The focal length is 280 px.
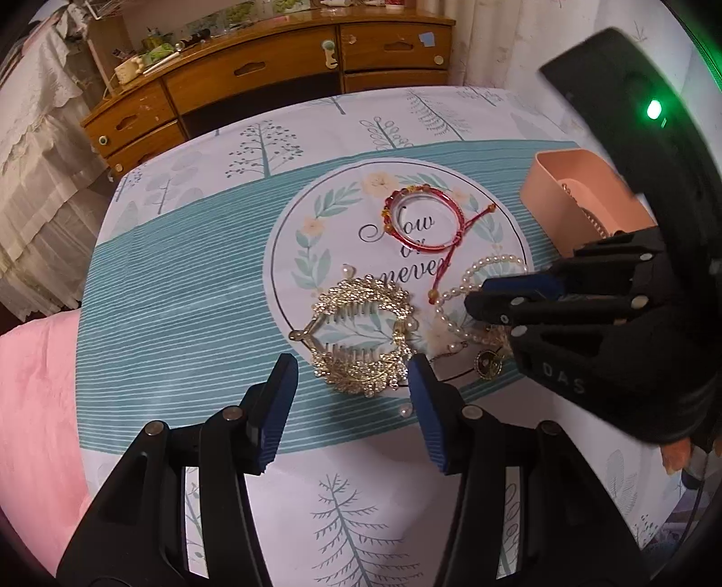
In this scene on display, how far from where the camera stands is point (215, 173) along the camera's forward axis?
257 mm

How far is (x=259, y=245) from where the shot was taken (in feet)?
0.677

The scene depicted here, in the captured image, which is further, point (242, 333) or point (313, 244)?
point (313, 244)

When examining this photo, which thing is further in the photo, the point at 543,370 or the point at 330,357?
the point at 330,357

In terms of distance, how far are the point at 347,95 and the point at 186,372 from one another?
14.74 inches

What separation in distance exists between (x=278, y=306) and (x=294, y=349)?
0.032 m

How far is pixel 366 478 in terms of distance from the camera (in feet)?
0.423

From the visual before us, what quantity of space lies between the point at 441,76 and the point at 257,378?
37.18 inches

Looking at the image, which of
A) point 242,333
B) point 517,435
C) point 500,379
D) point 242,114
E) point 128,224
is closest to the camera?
point 517,435

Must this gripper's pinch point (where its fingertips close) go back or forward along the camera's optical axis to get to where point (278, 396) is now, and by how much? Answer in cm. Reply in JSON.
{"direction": "back", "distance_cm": 4.1}

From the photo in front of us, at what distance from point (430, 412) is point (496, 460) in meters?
0.030

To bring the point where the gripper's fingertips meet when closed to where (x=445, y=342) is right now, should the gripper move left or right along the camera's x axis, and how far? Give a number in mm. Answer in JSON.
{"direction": "right", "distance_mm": 57}

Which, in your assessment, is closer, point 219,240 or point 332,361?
point 332,361

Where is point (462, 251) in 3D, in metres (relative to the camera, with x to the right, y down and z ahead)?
(0.080, -0.024, 0.193)

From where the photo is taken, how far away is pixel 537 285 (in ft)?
0.422

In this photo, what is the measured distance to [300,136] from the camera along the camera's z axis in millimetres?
275

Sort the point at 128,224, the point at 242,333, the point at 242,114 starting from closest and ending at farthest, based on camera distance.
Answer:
the point at 242,333
the point at 128,224
the point at 242,114

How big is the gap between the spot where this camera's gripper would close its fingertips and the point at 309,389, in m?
0.046

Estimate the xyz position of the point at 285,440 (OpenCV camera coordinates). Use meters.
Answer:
(-0.040, 0.092, 0.141)

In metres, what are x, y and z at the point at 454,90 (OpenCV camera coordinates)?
(0.155, -0.299, 0.329)

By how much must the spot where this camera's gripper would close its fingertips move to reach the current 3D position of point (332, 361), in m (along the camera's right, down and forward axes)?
(-0.012, 0.011, 0.028)

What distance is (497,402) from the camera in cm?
14.3

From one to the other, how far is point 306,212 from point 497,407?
0.200m

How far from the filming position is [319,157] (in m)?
0.252

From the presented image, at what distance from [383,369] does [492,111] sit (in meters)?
0.370

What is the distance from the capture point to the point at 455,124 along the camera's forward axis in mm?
274

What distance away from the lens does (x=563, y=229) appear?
174 mm
